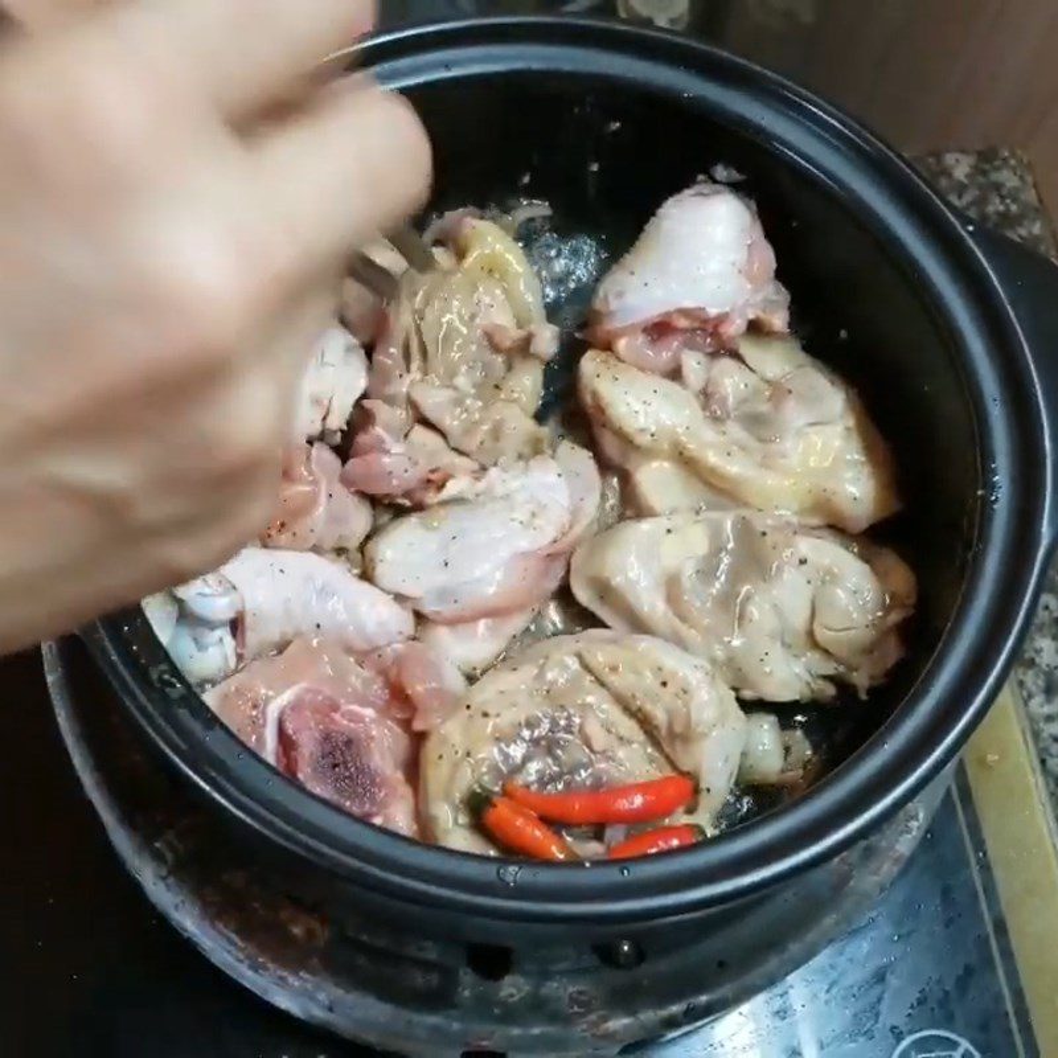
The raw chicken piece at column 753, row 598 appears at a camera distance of 60.5 cm.
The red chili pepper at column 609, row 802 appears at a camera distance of 56.1 cm.
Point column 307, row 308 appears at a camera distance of 38.1 cm.
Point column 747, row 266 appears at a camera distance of 62.8 cm.
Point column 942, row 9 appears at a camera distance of 75.0 cm.
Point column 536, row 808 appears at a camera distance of 56.2 cm.
